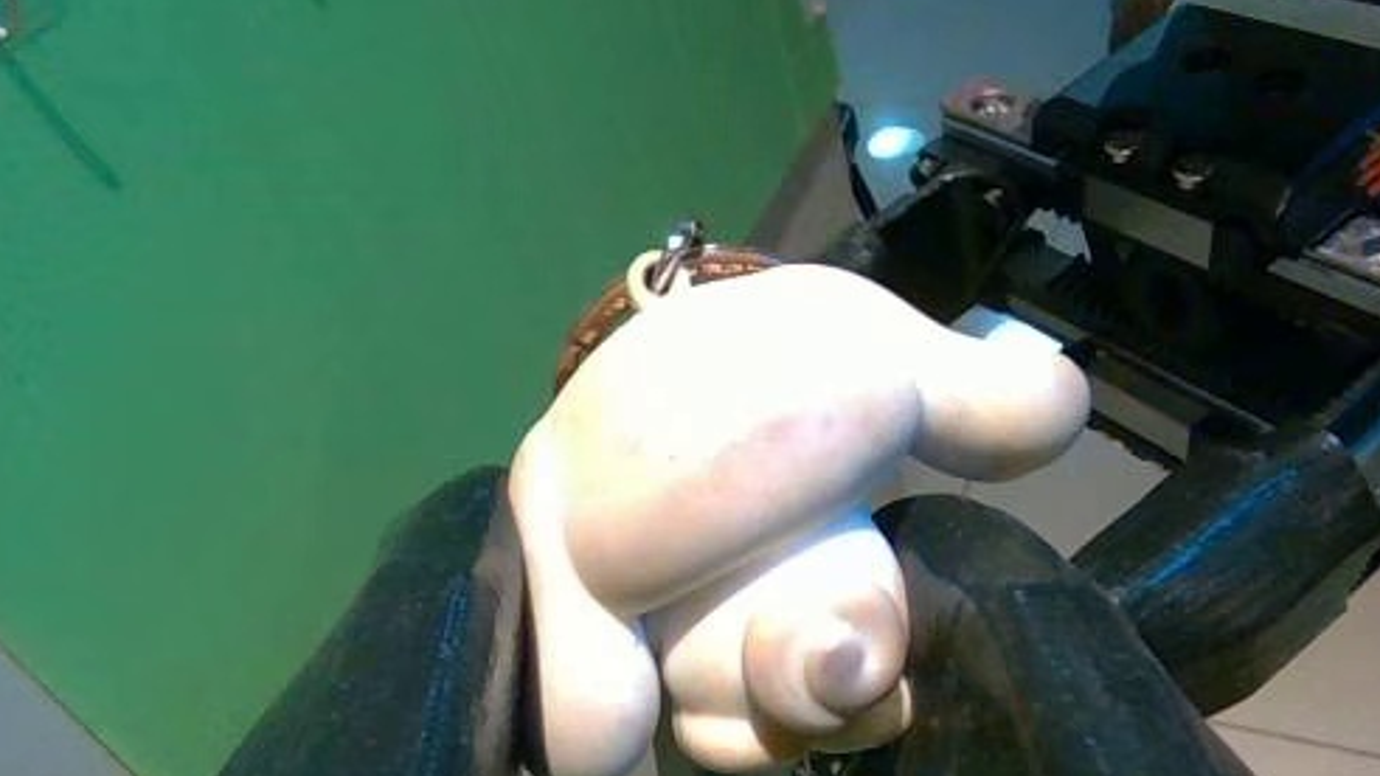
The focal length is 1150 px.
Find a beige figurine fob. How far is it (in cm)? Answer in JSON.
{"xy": [749, 397], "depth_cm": 8.4}
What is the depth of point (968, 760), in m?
0.077
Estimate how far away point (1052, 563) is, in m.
0.084
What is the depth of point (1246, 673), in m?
0.117
